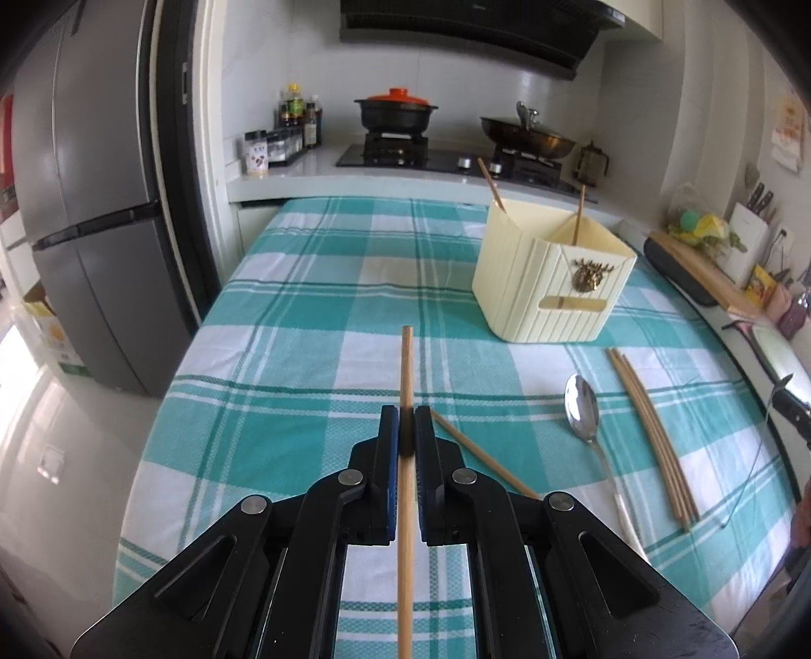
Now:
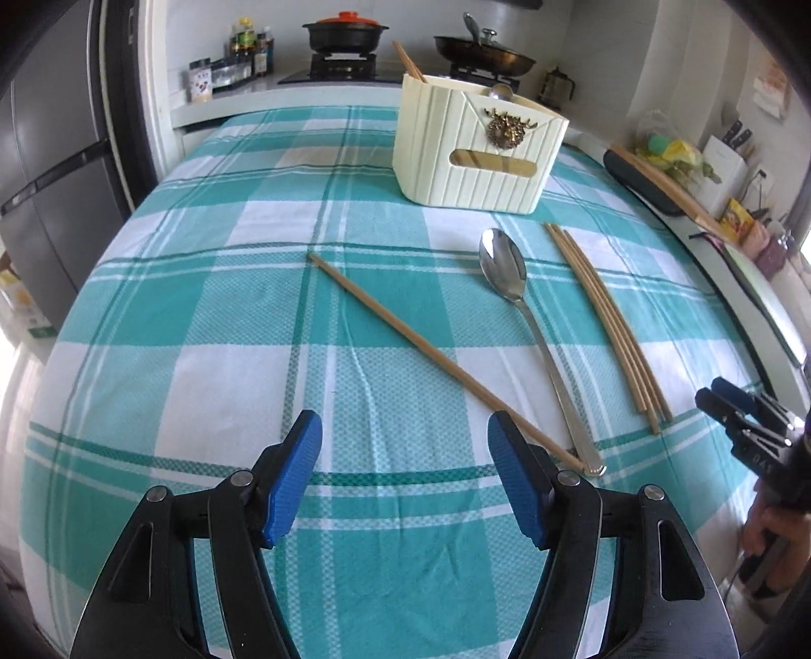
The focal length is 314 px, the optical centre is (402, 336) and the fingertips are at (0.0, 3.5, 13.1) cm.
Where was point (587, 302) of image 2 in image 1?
[641, 429]
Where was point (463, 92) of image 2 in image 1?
[559, 246]
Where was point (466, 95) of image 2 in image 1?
[561, 248]
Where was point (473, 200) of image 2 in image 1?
[551, 336]
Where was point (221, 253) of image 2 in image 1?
[335, 397]
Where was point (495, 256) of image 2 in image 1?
[579, 408]
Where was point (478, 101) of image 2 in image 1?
[570, 253]
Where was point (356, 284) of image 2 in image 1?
[470, 439]
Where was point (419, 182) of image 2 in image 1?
[509, 323]
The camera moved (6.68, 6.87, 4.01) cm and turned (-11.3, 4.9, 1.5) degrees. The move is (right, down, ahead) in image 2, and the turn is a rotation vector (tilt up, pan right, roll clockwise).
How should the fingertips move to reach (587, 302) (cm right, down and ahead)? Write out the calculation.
Match in image 1: (641, 429)
Lens distortion: too large to triangulate
Depth ≈ 23.9 cm
Right of the camera ≈ 16.1 cm
Down from the camera ≈ -2.9 cm
From the fingertips = (right, down, depth) - fingertips = (16.1, -2.9, 23.9) - (0.0, 3.5, 13.1) = (16.1, -6.4, 10.8) cm
Between the fingers? no
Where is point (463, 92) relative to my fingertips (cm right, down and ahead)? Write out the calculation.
Match in image 1: (559, 246)
Lens distortion: too large to triangulate
Depth ≈ 19.8 cm
Right of the camera ≈ 5.0 cm
Down from the camera ≈ -20.1 cm
From the fingertips = (right, down, depth) - fingertips = (5.0, -20.1, 19.8) - (0.0, 3.5, 13.1) = (5.0, -23.6, 6.7) cm
Between the fingers? no
